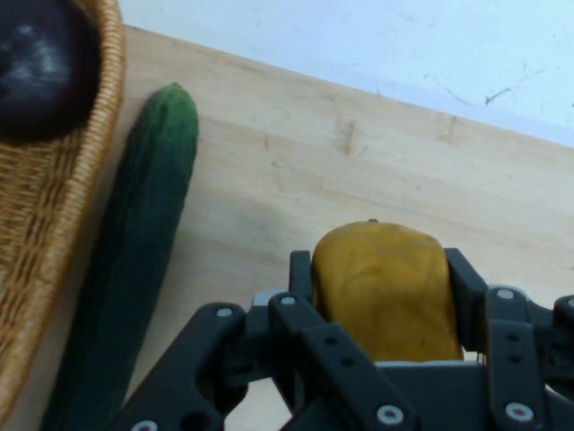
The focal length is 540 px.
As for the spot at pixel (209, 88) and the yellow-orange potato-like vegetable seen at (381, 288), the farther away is the spot at pixel (209, 88).
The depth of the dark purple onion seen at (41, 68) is 26.0 centimetres.
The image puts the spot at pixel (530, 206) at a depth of 34.4 centimetres.
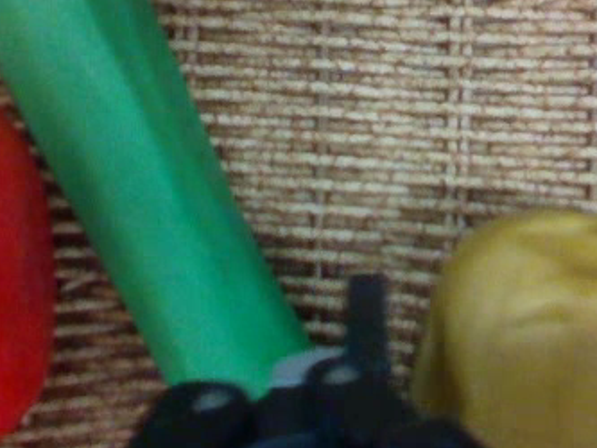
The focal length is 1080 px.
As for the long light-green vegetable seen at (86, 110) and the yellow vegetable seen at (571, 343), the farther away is the long light-green vegetable.
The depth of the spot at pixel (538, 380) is 17.6 centimetres.
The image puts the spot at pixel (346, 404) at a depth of 13.8 centimetres.
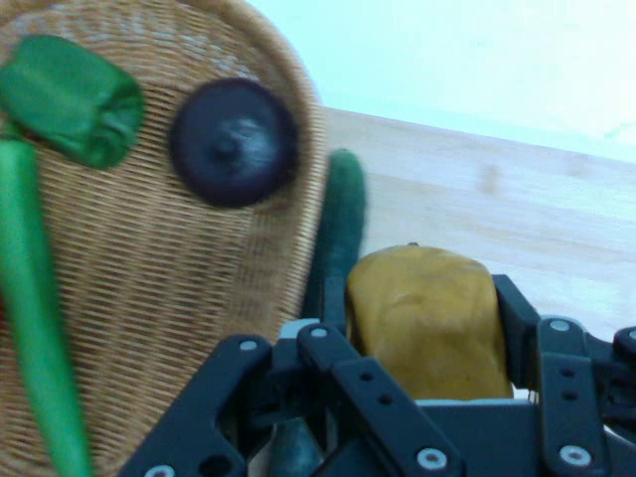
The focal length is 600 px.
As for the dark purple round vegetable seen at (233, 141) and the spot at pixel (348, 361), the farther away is the dark purple round vegetable seen at (233, 141).
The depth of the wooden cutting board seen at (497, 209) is 43.2 centimetres.
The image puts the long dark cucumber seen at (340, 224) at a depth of 38.9 centimetres.
